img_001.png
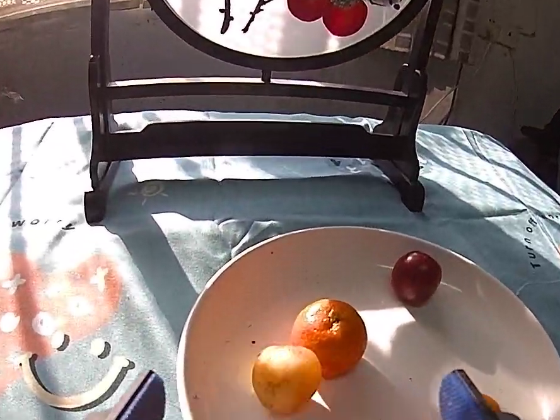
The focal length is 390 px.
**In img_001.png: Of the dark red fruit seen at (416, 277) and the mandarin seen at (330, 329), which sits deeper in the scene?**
dark red fruit

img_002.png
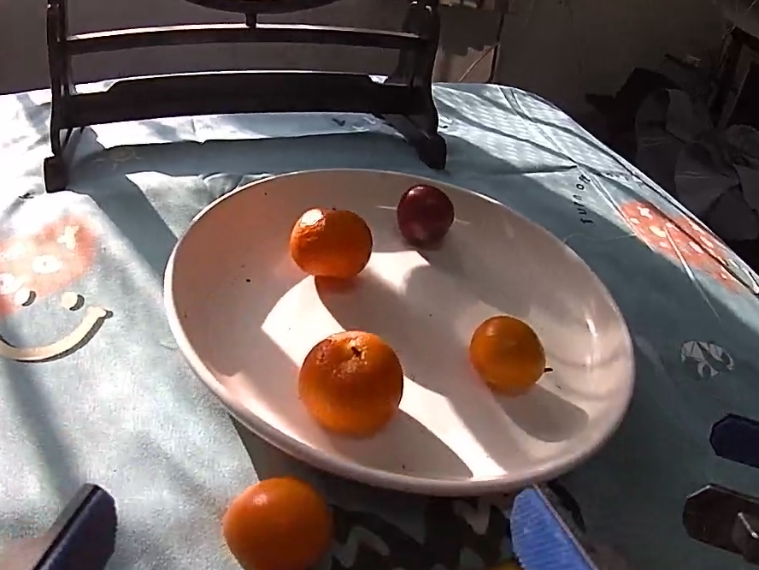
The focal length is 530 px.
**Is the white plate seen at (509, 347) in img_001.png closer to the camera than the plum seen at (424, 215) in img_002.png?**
yes

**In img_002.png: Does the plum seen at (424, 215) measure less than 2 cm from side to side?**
no

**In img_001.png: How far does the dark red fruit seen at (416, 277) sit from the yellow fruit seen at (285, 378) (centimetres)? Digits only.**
13.9

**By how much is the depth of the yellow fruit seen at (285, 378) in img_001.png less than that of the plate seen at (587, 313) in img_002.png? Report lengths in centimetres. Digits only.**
9.9

